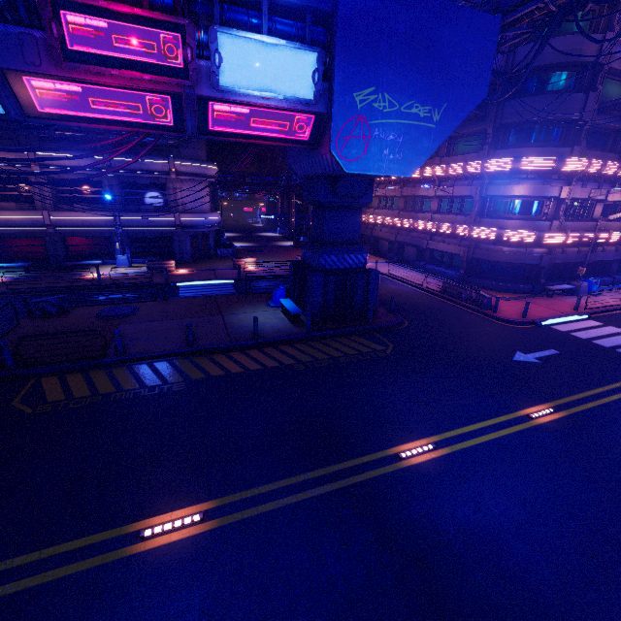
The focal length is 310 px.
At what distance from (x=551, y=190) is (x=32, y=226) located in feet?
129

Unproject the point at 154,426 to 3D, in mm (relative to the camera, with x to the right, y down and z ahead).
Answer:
(-4620, 3440, 9211)

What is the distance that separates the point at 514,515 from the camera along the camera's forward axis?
273 inches

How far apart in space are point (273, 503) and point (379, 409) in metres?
4.66

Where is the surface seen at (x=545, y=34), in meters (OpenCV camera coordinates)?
(10.05, -11.79, 13.26)

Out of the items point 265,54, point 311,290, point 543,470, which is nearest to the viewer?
point 543,470

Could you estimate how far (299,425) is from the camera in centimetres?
946

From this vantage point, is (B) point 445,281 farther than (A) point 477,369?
Yes

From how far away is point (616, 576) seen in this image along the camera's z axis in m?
5.84

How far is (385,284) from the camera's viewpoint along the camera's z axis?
84.9 ft

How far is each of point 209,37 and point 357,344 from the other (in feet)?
41.0

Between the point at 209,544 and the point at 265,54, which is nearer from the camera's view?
the point at 209,544

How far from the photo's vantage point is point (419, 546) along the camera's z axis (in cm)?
624

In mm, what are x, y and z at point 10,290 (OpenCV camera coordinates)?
(-19767, -1309, 20438)

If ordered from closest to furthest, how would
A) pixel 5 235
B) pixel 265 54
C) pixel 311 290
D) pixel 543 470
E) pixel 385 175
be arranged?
pixel 543 470 → pixel 265 54 → pixel 385 175 → pixel 311 290 → pixel 5 235

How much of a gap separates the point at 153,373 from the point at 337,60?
13.3m

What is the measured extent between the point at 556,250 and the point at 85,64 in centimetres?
2882

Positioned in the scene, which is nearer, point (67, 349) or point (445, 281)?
point (67, 349)

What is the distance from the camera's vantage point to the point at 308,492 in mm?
7309

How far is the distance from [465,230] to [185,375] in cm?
2322

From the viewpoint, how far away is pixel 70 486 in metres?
7.25

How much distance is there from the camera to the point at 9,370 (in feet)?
37.6

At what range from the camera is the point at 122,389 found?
10.9m
